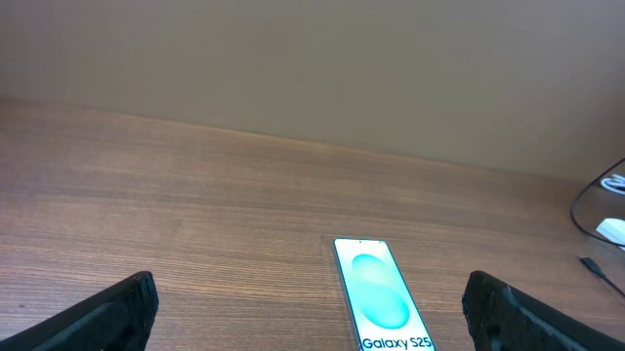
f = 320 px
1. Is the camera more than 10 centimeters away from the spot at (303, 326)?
yep
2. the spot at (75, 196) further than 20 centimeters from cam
yep
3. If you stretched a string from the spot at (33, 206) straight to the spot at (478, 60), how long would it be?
69.4 centimeters or so.
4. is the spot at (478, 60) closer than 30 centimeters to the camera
nope
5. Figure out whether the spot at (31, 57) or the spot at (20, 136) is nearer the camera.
The spot at (20, 136), it seems.
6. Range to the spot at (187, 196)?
That's 40.7 centimeters.
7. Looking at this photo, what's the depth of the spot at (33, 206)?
About 33.8 centimeters.
